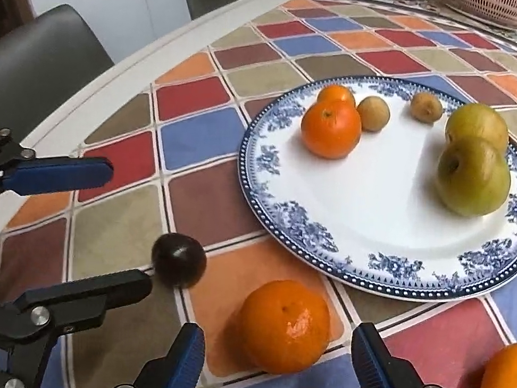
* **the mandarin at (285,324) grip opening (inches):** 1.5
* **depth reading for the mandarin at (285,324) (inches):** 4.9
